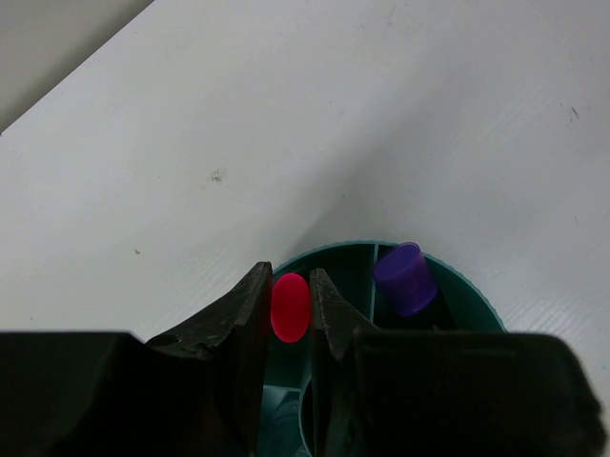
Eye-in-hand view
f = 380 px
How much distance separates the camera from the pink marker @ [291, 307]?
13.5 cm.
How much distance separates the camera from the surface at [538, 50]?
28.9 cm.
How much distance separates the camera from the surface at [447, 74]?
28.9 cm.
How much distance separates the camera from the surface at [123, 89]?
29.2 cm.
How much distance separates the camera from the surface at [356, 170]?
28.3 cm.
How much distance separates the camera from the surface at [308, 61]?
29.2 cm.
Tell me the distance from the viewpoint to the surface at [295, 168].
28.4 cm.
